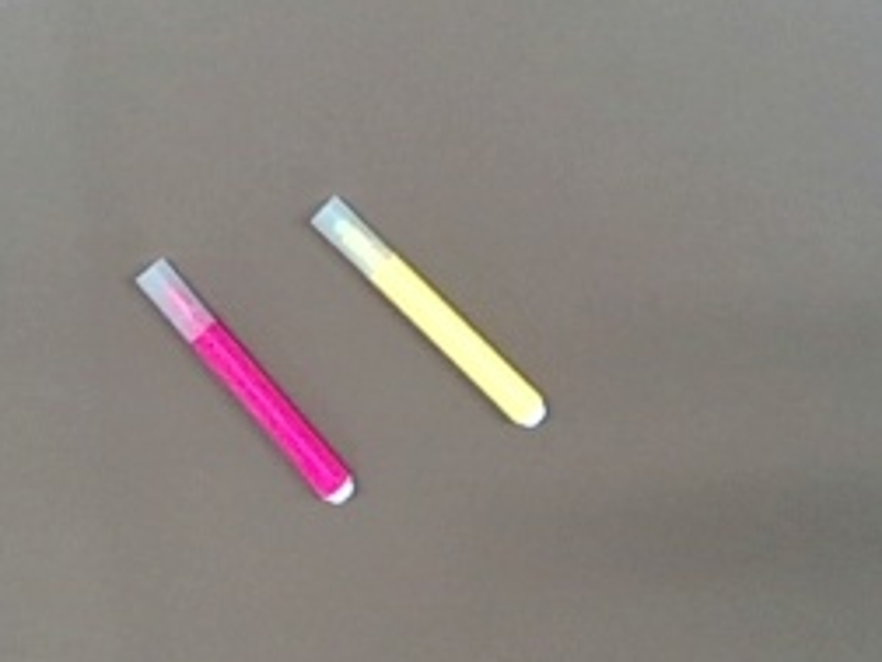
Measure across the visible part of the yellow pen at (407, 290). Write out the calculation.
Physical size ≈ 13.5 cm
Opposite edges: (322, 205), (540, 423)
Size in the image = √((540 - 322)² + (423 - 205)²) = 308 px
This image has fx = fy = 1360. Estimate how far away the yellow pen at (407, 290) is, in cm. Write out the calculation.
Depth = focal length × physical size / size in the image = 1360 × 13.5 / 308 = 59.6 cm
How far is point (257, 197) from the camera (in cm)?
57.5
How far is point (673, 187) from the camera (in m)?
0.576
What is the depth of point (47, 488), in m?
0.605
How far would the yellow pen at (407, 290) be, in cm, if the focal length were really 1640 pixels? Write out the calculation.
Depth = focal length × physical size / size in the image = 1640 × 13.5 / 308 = 71.9 cm
